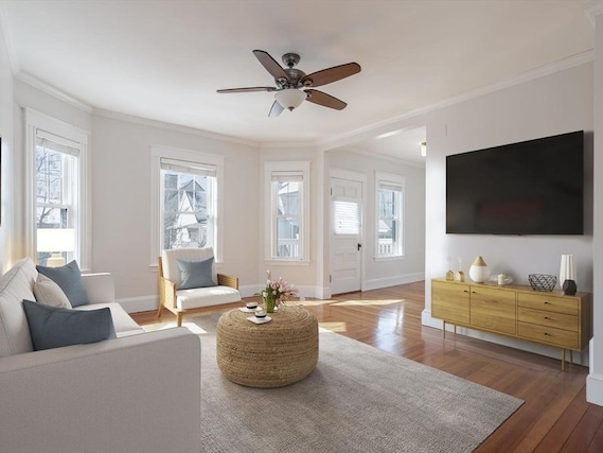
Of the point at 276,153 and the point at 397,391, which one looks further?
the point at 276,153

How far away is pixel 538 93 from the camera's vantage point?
3.24 meters

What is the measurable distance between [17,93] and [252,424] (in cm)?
376

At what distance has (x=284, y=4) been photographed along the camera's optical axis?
2221 mm

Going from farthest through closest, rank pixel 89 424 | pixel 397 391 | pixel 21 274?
pixel 397 391
pixel 21 274
pixel 89 424

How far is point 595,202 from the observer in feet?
7.76

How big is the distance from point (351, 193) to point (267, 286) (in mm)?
3756

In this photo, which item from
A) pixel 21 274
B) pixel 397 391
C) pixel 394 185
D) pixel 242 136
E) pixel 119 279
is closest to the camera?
pixel 21 274

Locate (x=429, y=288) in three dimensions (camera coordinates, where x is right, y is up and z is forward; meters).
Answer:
(1.53, -0.73, 4.06)

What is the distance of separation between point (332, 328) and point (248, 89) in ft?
8.96

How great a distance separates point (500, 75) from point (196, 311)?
390 centimetres

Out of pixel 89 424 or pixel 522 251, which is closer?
pixel 89 424

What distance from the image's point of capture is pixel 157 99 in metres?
3.85

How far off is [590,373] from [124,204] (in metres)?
5.00

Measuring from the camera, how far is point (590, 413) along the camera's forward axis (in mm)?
2223

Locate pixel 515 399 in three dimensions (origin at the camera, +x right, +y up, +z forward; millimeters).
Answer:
(1466, -1186, 2352)

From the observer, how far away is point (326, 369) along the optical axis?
2.76m

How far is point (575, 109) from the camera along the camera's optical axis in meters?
3.02

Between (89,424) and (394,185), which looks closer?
(89,424)

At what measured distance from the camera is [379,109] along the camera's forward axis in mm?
4243

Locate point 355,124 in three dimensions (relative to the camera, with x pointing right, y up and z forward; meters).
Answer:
(0.77, 1.46, 4.83)

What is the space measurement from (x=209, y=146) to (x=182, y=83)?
1.85 m

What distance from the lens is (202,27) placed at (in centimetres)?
245
